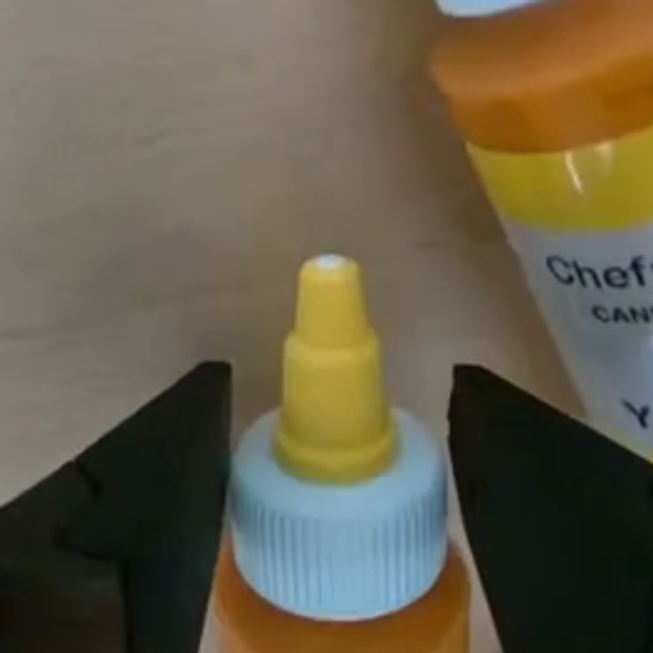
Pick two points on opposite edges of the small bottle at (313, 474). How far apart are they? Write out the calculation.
Actual size ~ 2.4 cm
Endpoints: (233, 474), (443, 474)
Apparent size = 443 - 233 = 210 px
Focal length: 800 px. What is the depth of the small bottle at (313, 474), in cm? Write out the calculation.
Distance from the camera = focal length * actual size / apparent size = 800 * 2.4 / 210 = 9.1 cm
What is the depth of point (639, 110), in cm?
7.3
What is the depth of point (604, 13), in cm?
7.3
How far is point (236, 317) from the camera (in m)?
0.11
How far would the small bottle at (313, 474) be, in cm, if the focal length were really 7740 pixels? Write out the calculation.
Distance from the camera = focal length * actual size / apparent size = 7740 * 2.4 / 210 = 88.5 cm
